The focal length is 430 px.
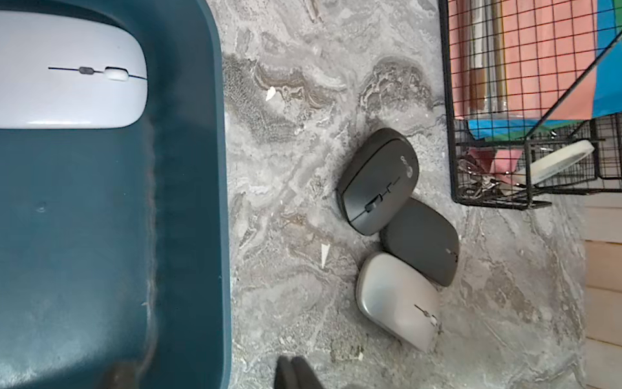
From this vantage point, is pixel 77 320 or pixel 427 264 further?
pixel 427 264

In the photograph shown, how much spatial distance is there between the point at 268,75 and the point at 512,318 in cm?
43.3

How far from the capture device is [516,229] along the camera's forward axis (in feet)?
2.016

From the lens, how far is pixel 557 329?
693mm

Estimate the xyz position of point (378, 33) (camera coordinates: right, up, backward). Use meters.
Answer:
(0.061, 0.144, -0.423)

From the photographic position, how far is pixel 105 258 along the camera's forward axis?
246 millimetres

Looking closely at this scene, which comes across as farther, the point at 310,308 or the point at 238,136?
the point at 310,308

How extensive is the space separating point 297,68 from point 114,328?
0.735 feet

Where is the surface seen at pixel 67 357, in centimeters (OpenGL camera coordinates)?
(-13.7, -8.6, -23.4)

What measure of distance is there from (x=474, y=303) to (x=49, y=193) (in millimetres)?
464

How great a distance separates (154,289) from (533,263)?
523 mm

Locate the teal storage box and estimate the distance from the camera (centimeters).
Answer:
(26,240), 21.2 centimeters

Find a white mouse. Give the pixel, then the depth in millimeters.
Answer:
(38,71), 190 millimeters

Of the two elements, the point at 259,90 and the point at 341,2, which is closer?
the point at 259,90

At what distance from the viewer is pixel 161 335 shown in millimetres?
267

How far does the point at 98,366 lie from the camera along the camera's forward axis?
0.247m

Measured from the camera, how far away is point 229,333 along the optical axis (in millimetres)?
235

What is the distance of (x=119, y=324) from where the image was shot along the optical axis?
255 mm

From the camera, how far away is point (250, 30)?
31.7 centimetres
